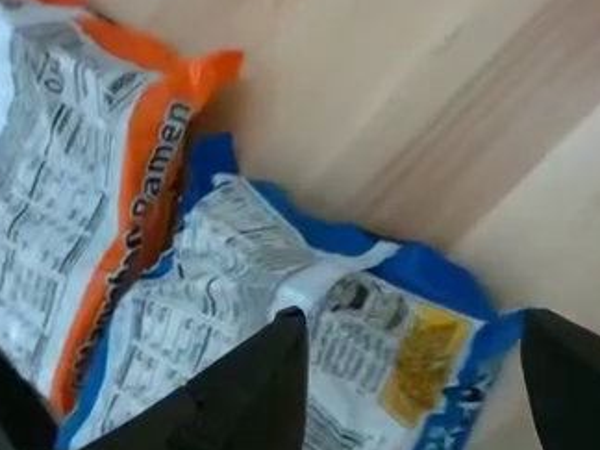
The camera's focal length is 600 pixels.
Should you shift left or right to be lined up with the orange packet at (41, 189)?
Left
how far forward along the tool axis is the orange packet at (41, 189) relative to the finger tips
62 mm
